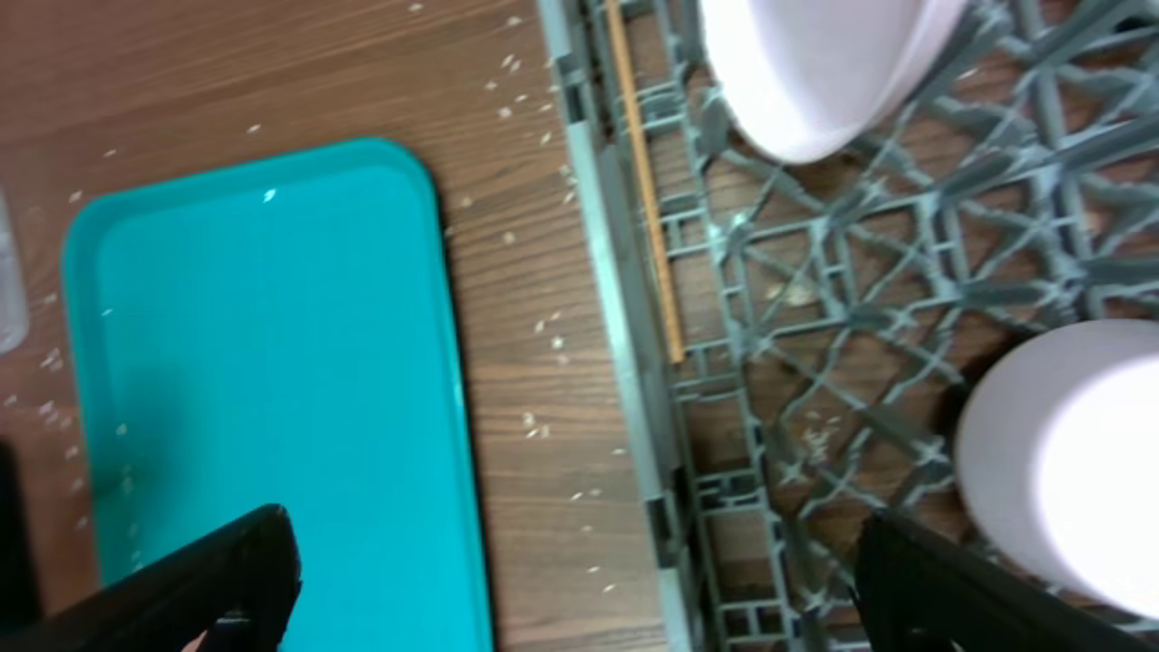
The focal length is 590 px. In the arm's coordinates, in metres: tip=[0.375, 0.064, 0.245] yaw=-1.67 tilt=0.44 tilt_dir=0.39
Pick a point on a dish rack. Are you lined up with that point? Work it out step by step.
Dish rack: at (875, 265)
Where the gripper would land: (664, 383)
Gap right in the picture: about 0.104 m
Gap up in the picture: about 0.058 m
Picture right, in the arm's axes = (cos(yaw), sin(yaw)) = (cos(-1.67), sin(-1.67)) = (-0.099, -0.995)
Picture up, in the arm's axes = (-sin(yaw), cos(yaw)) = (0.995, -0.099)
Move = gap right * picture right + gap up * picture up = 0.104 * (-0.099, -0.995) + 0.058 * (0.995, -0.099) = (0.047, -0.109) m
Goal = tip + move = (0.375, 0.064) + (0.047, -0.109) = (0.422, -0.045) m
Distance to move = sqrt(0.047^2 + (-0.109)^2) = 0.119 m
Lined up (within 0.02 m)? 0.119 >= 0.02, so no
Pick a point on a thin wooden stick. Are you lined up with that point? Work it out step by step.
Thin wooden stick: at (622, 51)
Where the gripper would land: (664, 383)
Gap right in the picture: about -0.027 m
Gap up in the picture: about 0.173 m
Picture right, in the arm's axes = (cos(yaw), sin(yaw)) = (cos(-1.67), sin(-1.67)) = (-0.099, -0.995)
Picture up, in the arm's axes = (-sin(yaw), cos(yaw)) = (0.995, -0.099)
Move = gap right * picture right + gap up * picture up = -0.027 * (-0.099, -0.995) + 0.173 * (0.995, -0.099) = (0.175, 0.010) m
Goal = tip + move = (0.375, 0.064) + (0.175, 0.010) = (0.550, 0.074) m
Distance to move = sqrt(0.175^2 + 0.010^2) = 0.175 m
Lined up (within 0.02 m)? 0.175 >= 0.02, so no
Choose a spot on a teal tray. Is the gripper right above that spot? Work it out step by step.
Teal tray: at (259, 297)
Where the gripper would land: (664, 383)
Gap right in the picture: about -0.281 m
Gap up in the picture: about 0.040 m
Picture right, in the arm's axes = (cos(yaw), sin(yaw)) = (cos(-1.67), sin(-1.67)) = (-0.099, -0.995)
Picture up, in the arm's axes = (-sin(yaw), cos(yaw)) = (0.995, -0.099)
Move = gap right * picture right + gap up * picture up = -0.281 * (-0.099, -0.995) + 0.040 * (0.995, -0.099) = (0.068, 0.276) m
Goal = tip + move = (0.375, 0.064) + (0.068, 0.276) = (0.443, 0.340) m
Distance to move = sqrt(0.068^2 + 0.276^2) = 0.284 m
Lined up (within 0.02 m)? 0.284 >= 0.02, so no
